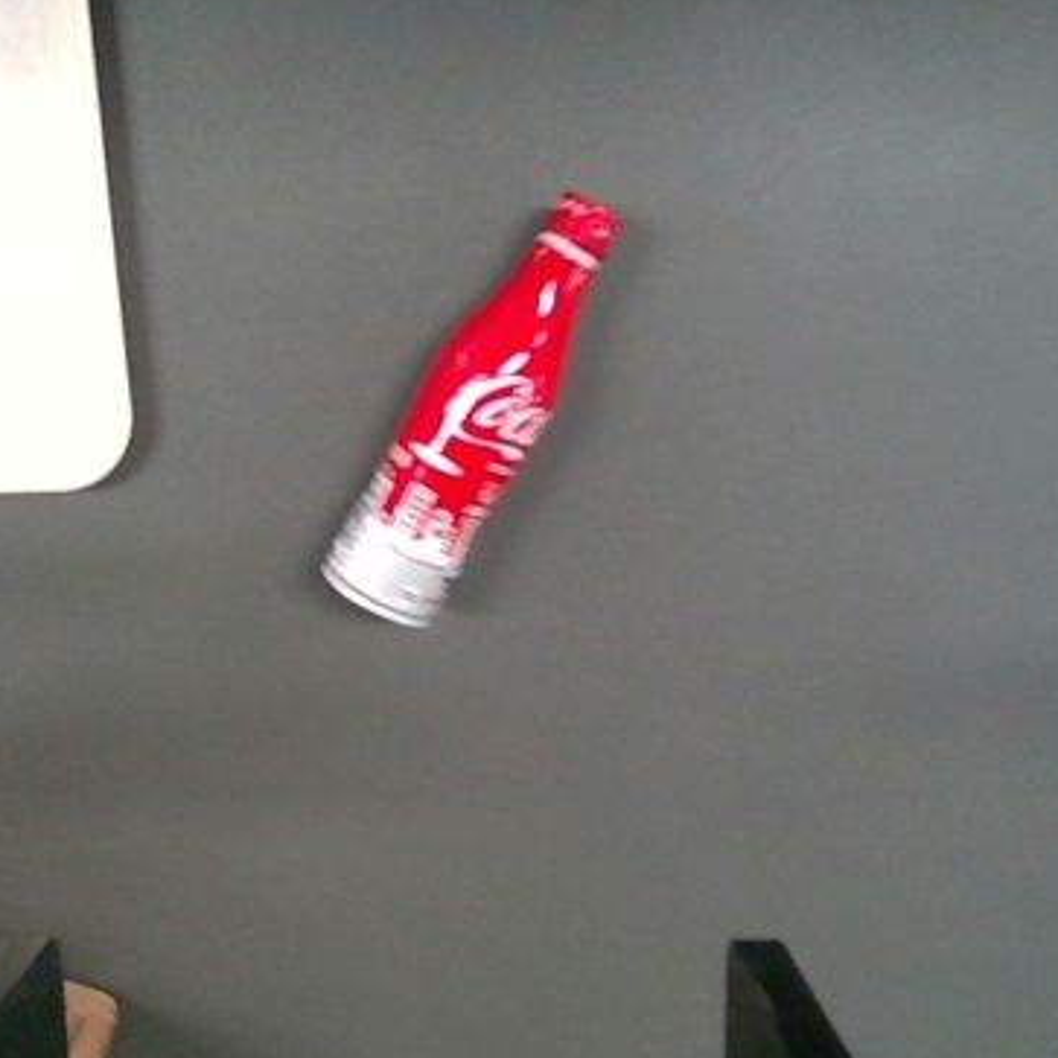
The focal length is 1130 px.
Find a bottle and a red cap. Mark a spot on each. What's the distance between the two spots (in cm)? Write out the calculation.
Bottle: at (482, 406), depth ≈ 44.3 cm
Red cap: at (587, 222), depth ≈ 44.0 cm
Offset across the image ≈ 8.3 cm
Depth offset = 44.3 − 44.0 = 0.3 cm
Total distance = √(offset across the image² + depth offset²) = √(8.3² + 0.3²) = 8.3 cm
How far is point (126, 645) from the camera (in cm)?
52.2
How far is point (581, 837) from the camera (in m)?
0.55
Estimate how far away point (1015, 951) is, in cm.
56.6
